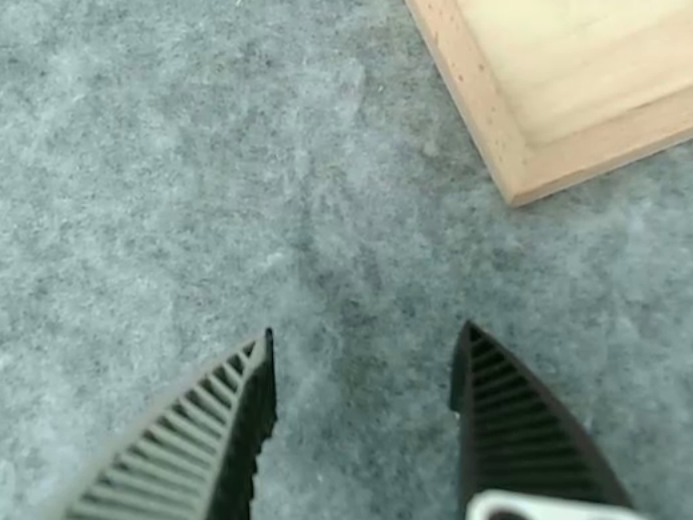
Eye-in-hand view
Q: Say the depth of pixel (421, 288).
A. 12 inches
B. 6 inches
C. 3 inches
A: B. 6 inches
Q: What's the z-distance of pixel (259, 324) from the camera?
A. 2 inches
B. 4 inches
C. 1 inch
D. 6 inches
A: D. 6 inches
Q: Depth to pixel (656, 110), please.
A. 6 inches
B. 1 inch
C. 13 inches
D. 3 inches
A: A. 6 inches
